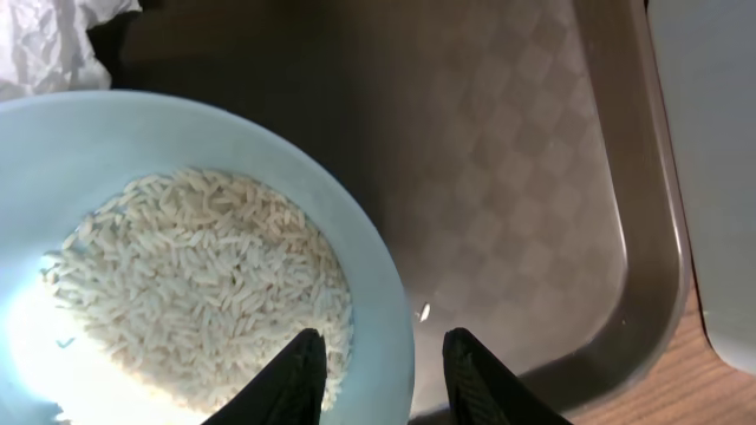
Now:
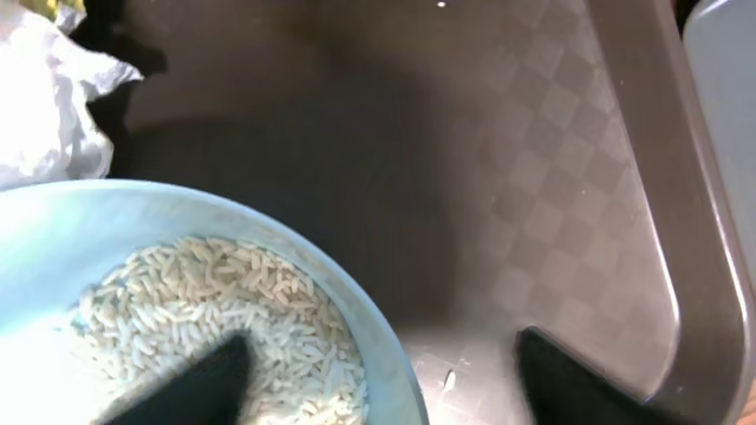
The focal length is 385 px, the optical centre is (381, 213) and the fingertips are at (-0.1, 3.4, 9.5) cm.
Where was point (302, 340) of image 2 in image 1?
[294, 268]
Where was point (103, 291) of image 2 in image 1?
[101, 217]
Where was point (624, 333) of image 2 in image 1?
[579, 275]
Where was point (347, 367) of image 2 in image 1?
[335, 293]
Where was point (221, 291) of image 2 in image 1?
[217, 219]
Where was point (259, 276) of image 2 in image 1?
[253, 208]
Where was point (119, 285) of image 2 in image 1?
[118, 212]
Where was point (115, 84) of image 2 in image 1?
[114, 12]
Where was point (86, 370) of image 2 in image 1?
[86, 291]
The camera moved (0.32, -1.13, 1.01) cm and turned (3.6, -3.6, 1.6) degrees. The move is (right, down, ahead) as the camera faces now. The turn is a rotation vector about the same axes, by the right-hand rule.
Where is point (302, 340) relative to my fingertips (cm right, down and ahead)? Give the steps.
Same point in image 1: (294, 268)
Lens distortion: small
Corrected for the turn = (294, 268) rotated by (-3.6, 3.6, -1.6) degrees = (320, 294)
Parallax in y = 294 - 340 = -46 px
Pixels from centre = 294 - 213 = 81 px
Depth = (focal length * move down - pixels from centre * move ahead) / parallax = (385 * (-1.13) - 81 * 1.01) / (-46) = (-435.05 - 81.81) / (-46) = -516.86 / (-46) = 11.2 cm
Right of the camera = (x - centre x) * depth / focal length = (302 - 381) * 11.2 / 385 = -2.3 cm
Down from the camera = (y - centre y) * depth / focal length = (340 - 213) * 11.2 / 385 = 3.7 cm
Offset = (right, down, depth) - fingertips = (-2.3, 3.7, 11.2) - (-0.1, 3.4, 9.5) = (-2.2, 0.3, 1.7) cm
If I closed now, would that point be between the fingertips? maybe
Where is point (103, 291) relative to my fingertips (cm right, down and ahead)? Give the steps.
Same point in image 1: (101, 217)
Lens distortion: small
Corrected for the turn = (101, 217) rotated by (-3.6, 3.6, -1.6) degrees = (136, 248)
Parallax in y = 248 - 291 = -43 px
Pixels from centre = 248 - 213 = 35 px
Depth = (focal length * move down - pixels from centre * move ahead) / parallax = (385 * (-1.13) - 35 * 1.01) / (-43) = (-435.05 - 35.35) / (-43) = -470.4 / (-43) = 10.9 cm
Right of the camera = (x - centre x) * depth / focal length = (103 - 381) * 10.9 / 385 = -7.9 cm
Down from the camera = (y - centre y) * depth / focal length = (291 - 213) * 10.9 / 385 = 2.2 cm
Offset = (right, down, depth) - fingertips = (-7.9, 2.2, 10.9) - (-0.1, 3.4, 9.5) = (-7.8, -1.2, 1.4) cm
If I closed now, would that point be between the fingertips? no
